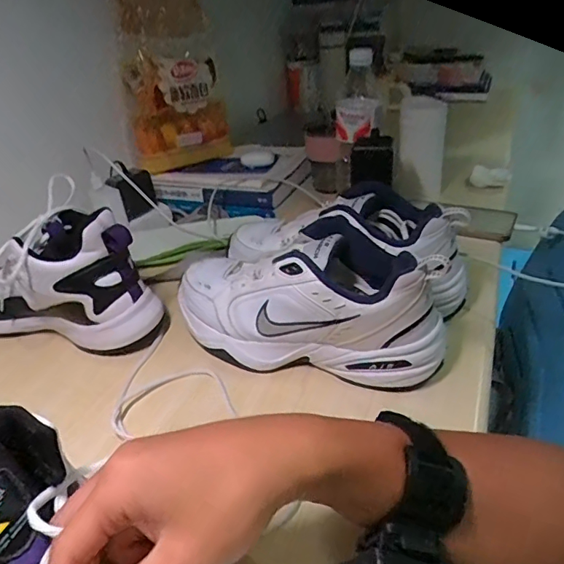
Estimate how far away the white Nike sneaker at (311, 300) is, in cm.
44.7
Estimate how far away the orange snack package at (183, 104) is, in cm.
78.3
